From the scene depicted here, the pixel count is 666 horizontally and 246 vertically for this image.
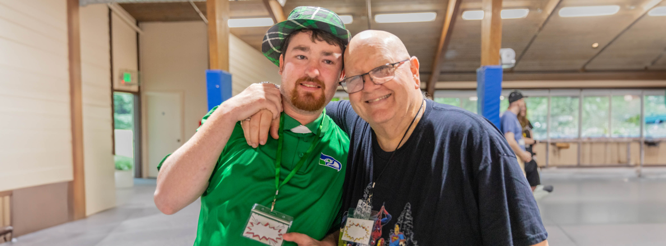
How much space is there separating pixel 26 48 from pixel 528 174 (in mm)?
6561

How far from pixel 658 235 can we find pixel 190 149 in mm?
5447

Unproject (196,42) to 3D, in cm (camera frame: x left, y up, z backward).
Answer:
(345, 203, -830)

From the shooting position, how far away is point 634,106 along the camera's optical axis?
10.7 meters

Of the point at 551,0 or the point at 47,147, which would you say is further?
the point at 551,0

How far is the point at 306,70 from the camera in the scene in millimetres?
1173

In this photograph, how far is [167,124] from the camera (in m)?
8.59

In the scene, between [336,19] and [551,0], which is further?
[551,0]

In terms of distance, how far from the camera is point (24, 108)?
395 cm

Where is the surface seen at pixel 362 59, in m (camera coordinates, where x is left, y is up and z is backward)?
(-0.10, 0.21, -1.07)

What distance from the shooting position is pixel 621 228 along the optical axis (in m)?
4.21

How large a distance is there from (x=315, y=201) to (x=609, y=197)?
7.20 m

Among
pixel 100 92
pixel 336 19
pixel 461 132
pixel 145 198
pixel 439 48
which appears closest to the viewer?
pixel 461 132

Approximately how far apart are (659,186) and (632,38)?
13.1 ft

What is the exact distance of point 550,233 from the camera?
13.2 ft

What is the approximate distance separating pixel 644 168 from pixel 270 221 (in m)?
13.3

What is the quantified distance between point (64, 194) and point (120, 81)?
3597 millimetres

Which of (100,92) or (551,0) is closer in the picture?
(100,92)

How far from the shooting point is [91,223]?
15.2 feet

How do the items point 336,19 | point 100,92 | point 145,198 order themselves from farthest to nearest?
1. point 145,198
2. point 100,92
3. point 336,19

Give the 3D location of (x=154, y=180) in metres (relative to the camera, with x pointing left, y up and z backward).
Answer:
(4.52, -1.46, -8.31)

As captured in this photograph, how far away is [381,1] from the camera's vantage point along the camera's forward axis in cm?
737

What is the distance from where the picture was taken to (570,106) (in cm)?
1080
